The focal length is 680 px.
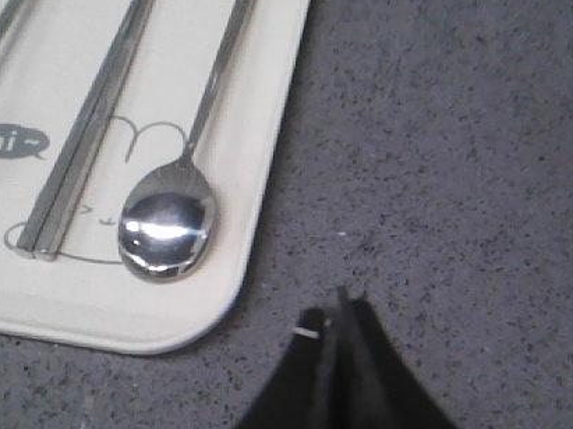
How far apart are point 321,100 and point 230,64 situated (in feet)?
0.156

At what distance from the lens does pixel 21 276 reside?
269 millimetres

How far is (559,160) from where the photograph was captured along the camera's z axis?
0.992 ft

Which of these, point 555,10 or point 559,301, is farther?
point 555,10

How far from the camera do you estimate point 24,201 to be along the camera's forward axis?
0.940ft

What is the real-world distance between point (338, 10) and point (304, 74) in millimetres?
48

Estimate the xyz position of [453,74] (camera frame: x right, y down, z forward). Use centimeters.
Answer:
(8.2, -6.8, 32.8)

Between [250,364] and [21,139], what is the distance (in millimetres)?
141

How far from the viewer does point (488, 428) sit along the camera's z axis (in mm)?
243

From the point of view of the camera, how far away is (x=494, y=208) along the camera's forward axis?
28.9 centimetres

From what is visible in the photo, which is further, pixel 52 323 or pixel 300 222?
pixel 300 222

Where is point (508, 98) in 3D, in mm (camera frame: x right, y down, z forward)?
(106, -56, 320)

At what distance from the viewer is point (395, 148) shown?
0.304 metres

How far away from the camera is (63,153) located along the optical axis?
29.7 centimetres

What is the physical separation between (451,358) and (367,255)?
0.167 feet

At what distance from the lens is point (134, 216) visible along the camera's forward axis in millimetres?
273

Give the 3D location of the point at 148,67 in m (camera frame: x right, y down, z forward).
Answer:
(-0.065, -0.070, 0.325)

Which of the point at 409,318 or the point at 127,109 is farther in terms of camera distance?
the point at 127,109

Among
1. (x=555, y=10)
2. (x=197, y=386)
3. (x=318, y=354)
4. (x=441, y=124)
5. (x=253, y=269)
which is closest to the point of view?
(x=318, y=354)

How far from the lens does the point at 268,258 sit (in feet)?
0.906

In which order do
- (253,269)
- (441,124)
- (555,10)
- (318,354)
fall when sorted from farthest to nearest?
(555,10) → (441,124) → (253,269) → (318,354)

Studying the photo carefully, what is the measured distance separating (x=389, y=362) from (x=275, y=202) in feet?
0.654

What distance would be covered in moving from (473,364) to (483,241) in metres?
0.053
